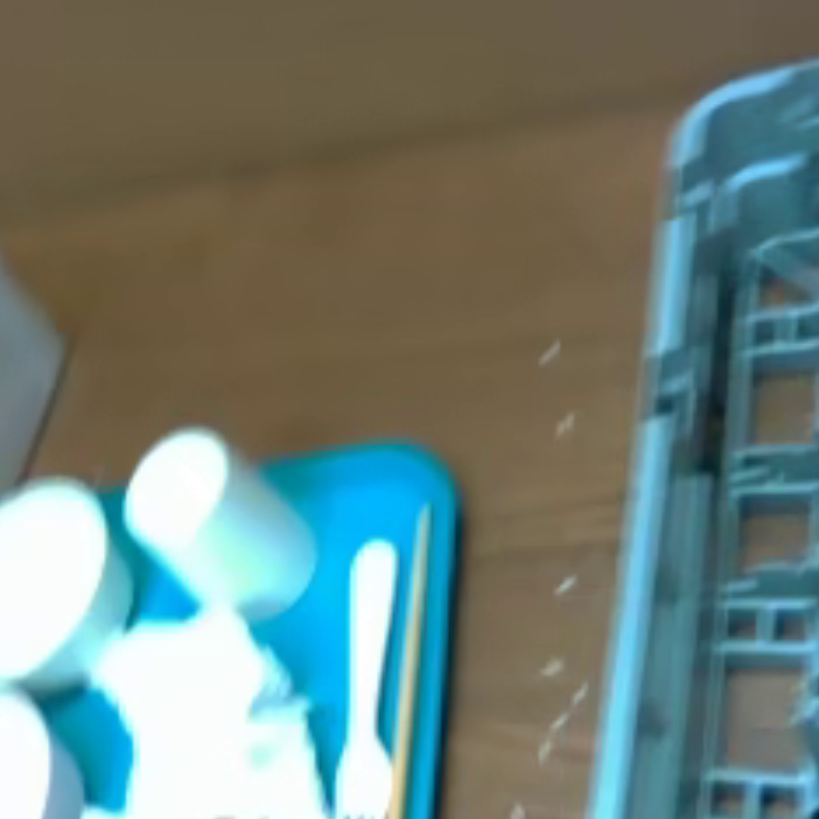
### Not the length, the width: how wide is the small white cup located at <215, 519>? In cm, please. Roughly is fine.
approximately 6 centimetres

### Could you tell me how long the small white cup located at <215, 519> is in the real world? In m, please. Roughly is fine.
approximately 0.10 metres

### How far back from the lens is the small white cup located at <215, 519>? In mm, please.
approximately 529 millimetres

